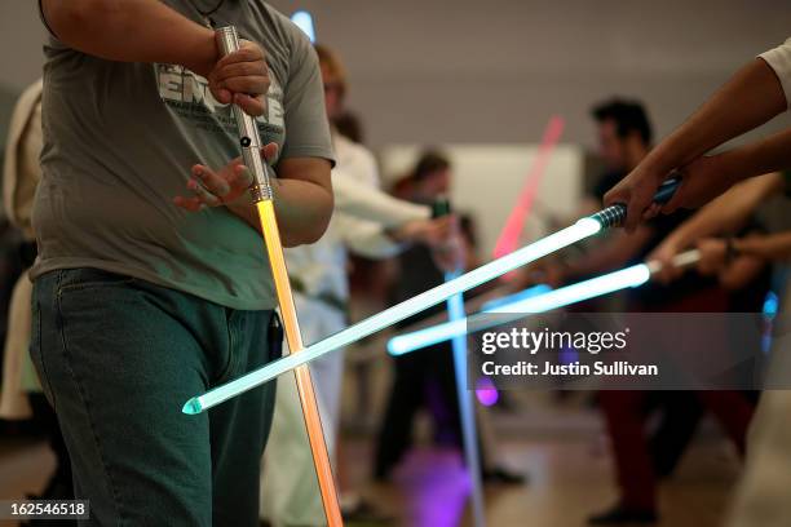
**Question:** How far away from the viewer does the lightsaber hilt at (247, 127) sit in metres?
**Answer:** 3.06 metres

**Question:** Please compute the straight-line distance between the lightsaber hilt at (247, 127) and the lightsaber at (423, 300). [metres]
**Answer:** 0.45 metres

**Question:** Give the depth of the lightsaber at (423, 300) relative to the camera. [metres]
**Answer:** 3.06 metres

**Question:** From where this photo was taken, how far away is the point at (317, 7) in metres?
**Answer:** 4.09 metres

